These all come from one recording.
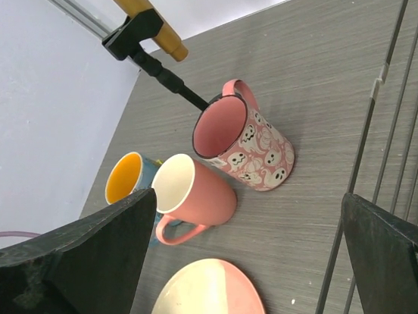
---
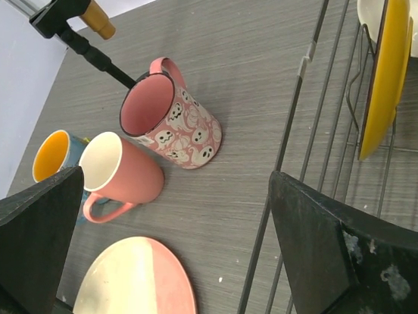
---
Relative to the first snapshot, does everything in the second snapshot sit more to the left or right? left
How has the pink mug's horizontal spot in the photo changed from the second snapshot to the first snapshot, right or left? right
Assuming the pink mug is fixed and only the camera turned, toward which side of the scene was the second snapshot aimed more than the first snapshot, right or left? right
